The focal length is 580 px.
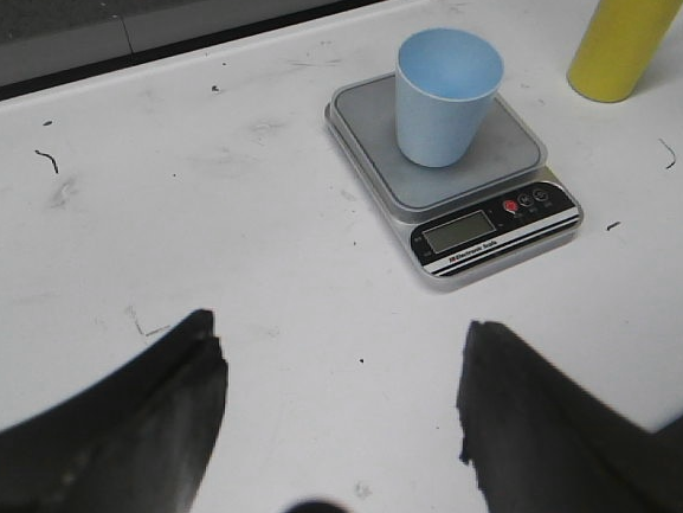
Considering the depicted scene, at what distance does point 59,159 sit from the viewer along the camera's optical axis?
49.1cm

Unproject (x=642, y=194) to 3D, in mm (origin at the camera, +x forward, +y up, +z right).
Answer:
(493, 53, 257)

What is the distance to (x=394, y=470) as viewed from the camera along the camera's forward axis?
1.203 feet

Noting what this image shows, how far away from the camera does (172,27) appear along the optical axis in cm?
55.0

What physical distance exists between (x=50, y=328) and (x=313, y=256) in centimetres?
18.8

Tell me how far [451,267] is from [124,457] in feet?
1.185

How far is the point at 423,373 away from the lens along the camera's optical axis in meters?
0.400

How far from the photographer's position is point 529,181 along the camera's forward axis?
0.469 meters

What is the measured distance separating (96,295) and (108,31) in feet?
0.834

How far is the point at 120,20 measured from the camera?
0.517 metres

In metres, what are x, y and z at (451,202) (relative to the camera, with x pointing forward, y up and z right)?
(0.438, 0.041, 0.084)

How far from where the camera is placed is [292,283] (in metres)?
0.434

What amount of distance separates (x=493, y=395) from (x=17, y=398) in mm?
369

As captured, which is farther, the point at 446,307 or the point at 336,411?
the point at 446,307

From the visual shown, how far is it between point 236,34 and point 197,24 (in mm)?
46

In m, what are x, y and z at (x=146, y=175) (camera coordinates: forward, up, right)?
(0.485, 0.067, -0.162)

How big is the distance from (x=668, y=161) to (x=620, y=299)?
16.3cm

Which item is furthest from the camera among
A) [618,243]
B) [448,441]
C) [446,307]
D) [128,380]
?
[618,243]

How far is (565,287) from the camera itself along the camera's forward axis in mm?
440

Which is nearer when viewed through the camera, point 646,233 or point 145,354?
point 145,354

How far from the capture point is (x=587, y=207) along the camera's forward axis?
18.99 inches

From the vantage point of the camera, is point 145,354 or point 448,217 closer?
point 145,354

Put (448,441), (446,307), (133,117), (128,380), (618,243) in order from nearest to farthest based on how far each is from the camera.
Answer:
(128,380) → (448,441) → (446,307) → (618,243) → (133,117)
